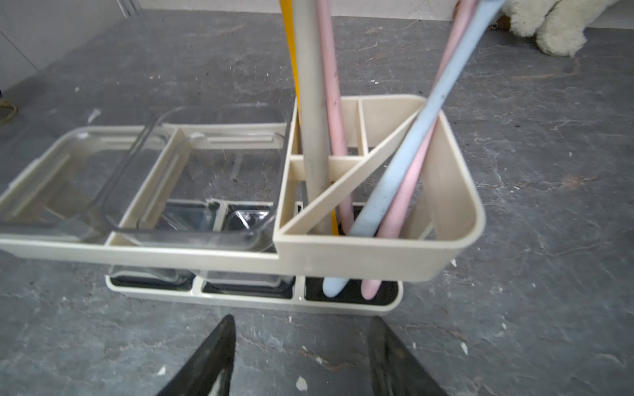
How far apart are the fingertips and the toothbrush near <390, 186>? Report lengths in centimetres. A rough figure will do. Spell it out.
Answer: seven centimetres
